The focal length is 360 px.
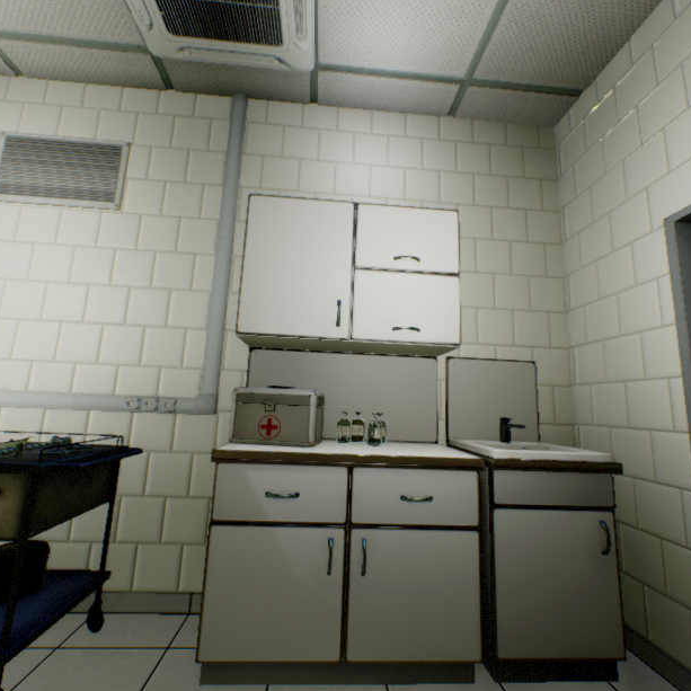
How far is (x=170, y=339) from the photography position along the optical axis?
2250 millimetres

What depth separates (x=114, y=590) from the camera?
2.01 metres

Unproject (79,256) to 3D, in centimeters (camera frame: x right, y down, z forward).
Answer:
(-170, -57, 229)

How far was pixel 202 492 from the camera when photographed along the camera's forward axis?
212 cm

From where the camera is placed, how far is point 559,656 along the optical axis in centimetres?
159

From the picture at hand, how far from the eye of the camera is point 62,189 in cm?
234

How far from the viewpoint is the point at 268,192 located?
2.46 meters

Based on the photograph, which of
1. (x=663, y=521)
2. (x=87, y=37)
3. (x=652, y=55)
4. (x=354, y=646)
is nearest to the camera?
(x=354, y=646)

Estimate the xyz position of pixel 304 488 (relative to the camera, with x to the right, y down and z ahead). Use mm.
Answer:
(-181, 640, 1620)

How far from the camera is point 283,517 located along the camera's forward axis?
5.23 ft

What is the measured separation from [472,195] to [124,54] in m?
2.45

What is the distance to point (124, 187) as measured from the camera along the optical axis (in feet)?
7.83

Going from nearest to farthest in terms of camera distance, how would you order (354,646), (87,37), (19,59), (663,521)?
(354,646), (663,521), (87,37), (19,59)

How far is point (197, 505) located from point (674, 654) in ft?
7.97

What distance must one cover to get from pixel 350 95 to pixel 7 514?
2936mm

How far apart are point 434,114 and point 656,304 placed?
75.9 inches

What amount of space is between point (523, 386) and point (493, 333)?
392 millimetres

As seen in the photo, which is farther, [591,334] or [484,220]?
[484,220]

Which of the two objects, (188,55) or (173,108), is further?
(173,108)

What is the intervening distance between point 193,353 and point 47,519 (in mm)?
1048

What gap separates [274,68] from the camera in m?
2.26

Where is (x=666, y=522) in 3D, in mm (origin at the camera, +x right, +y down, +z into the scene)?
(1508, 830, 1704)

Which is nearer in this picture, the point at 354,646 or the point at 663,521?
the point at 354,646
